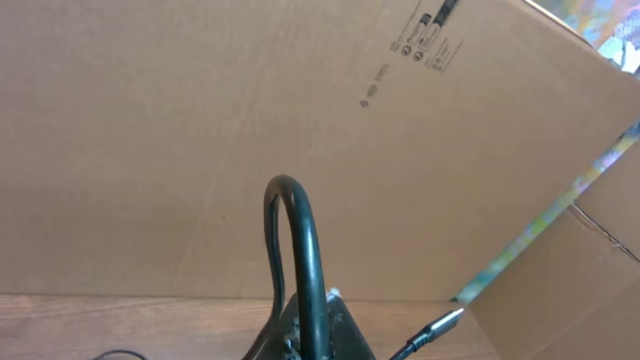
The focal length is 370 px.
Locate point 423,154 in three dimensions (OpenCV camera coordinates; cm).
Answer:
(19.8, -4.9, 70.6)

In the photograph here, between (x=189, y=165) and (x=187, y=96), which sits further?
(x=189, y=165)

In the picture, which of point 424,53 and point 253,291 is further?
point 253,291

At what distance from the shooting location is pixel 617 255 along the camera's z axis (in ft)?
2.72

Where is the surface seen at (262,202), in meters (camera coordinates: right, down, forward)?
(-0.105, 0.041, 0.675)

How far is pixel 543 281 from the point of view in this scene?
973 mm

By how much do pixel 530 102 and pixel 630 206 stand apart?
397 millimetres

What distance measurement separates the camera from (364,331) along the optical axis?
0.90 m

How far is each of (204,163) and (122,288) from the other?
1.078ft

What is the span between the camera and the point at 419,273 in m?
0.98

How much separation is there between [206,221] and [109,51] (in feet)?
1.05

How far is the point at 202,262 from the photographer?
0.73 m

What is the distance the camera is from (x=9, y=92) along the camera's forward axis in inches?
17.85

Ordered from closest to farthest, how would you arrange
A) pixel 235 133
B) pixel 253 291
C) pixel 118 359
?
pixel 235 133
pixel 118 359
pixel 253 291

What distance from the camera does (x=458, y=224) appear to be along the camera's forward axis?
883 mm

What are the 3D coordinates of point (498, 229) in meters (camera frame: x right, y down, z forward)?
(0.463, 0.128, 0.944)

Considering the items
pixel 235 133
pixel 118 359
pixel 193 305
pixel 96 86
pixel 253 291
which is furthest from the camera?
pixel 253 291

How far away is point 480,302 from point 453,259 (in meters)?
0.28

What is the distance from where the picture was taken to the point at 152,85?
0.49 m

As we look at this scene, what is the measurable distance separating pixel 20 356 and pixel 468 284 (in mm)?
1058

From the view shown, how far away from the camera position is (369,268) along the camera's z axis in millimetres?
902

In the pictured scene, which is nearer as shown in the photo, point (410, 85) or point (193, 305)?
point (410, 85)

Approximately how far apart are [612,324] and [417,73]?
74.5 centimetres
